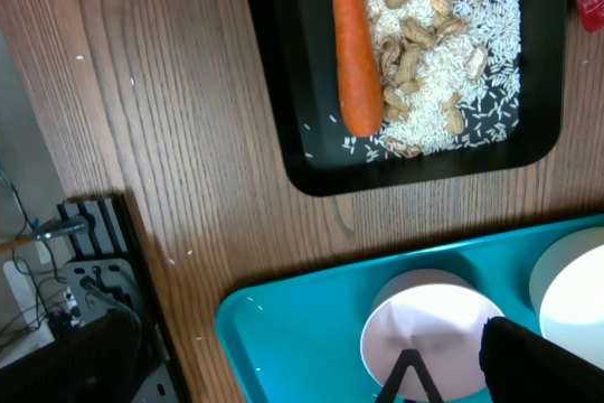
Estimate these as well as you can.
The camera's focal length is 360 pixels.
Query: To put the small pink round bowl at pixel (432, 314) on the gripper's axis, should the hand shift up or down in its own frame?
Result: down
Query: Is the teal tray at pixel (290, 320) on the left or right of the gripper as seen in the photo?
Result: left
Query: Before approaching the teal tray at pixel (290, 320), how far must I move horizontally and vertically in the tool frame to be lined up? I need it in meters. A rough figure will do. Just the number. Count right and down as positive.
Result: [-0.02, 0.19]
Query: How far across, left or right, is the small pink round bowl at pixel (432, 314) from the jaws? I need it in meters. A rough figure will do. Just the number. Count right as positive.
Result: 0.11
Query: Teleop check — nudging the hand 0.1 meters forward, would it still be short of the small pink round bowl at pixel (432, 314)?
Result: yes
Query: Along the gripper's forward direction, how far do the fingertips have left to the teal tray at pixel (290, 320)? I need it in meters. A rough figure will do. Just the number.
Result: 0.20
